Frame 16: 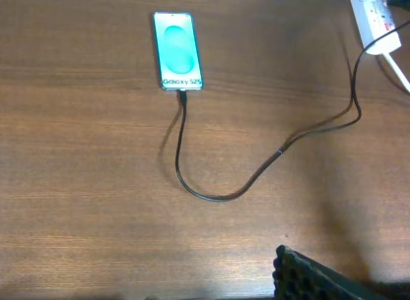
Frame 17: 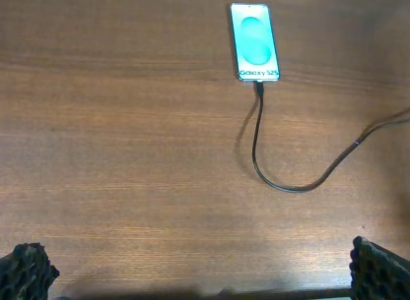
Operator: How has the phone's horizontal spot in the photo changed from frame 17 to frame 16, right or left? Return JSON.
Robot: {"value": "left"}
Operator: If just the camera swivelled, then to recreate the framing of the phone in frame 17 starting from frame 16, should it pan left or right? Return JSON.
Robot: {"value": "left"}
